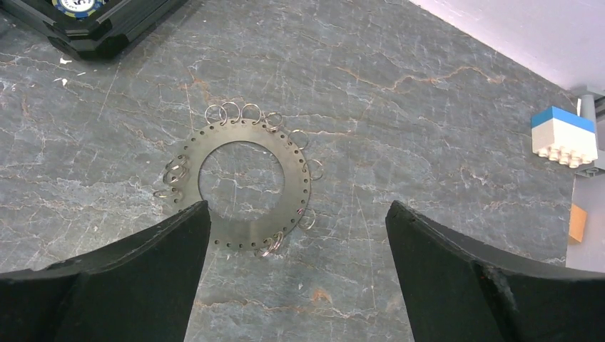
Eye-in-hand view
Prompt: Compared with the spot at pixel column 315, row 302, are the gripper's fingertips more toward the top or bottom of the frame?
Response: The gripper's fingertips are closer to the top edge than the spot at pixel column 315, row 302.

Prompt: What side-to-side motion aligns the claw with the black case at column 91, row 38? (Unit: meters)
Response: Probably 0.188 m left.

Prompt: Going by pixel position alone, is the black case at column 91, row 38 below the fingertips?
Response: No.

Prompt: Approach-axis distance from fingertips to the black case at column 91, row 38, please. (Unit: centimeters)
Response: Around 18.7 cm to go.

